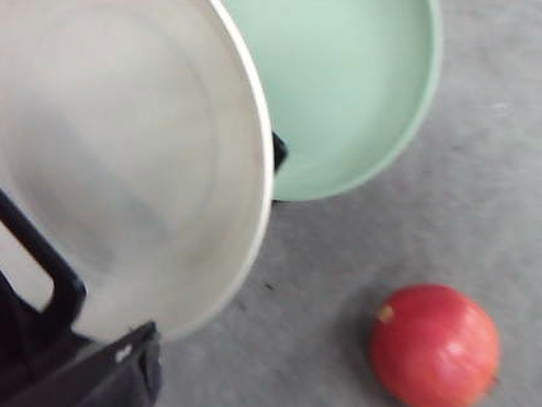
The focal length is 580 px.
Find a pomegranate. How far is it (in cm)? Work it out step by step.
Location: (433, 346)
Edges: (376, 320), (494, 379)
Size in pixels = sqrt((494 - 376)^2 + (379 - 320)^2) = 132 px
True size ≈ 8.2 cm
Distance from the camera = focal length * true size / size in pixels = 580 * 8.2 / 132 = 36.0 cm
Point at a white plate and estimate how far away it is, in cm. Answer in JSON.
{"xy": [87, 111], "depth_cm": 31.9}
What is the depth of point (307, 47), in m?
0.402
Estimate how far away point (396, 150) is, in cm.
37.9
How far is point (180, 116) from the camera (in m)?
0.300
